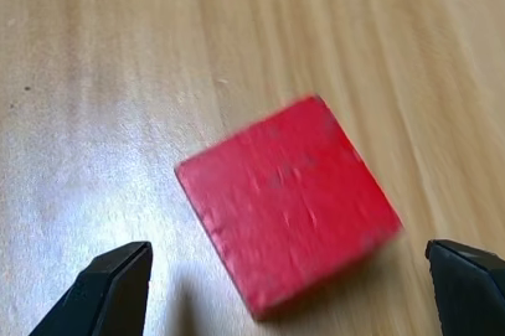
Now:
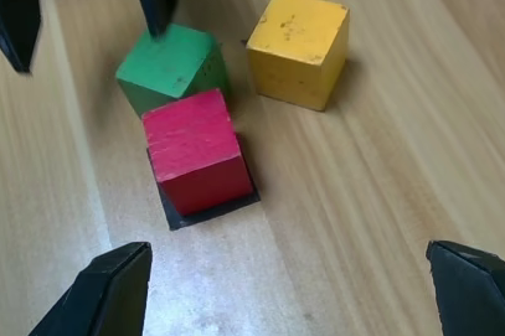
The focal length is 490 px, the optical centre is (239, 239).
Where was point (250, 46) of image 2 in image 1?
out of view
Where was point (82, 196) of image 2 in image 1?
out of view
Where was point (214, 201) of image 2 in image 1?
out of view
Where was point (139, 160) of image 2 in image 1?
out of view
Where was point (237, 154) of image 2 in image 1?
out of view
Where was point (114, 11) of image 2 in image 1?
out of view
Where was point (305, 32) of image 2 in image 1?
out of view
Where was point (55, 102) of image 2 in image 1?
out of view
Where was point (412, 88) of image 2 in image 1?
out of view
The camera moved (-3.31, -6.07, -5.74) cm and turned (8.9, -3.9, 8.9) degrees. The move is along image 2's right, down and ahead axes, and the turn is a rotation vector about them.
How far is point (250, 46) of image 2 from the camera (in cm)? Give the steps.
In image 1: out of view, so can't triangulate
Estimated depth ≈ 23.8 cm
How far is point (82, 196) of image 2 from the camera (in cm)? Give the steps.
In image 1: out of view, so can't triangulate
Estimated depth ≈ 26.7 cm
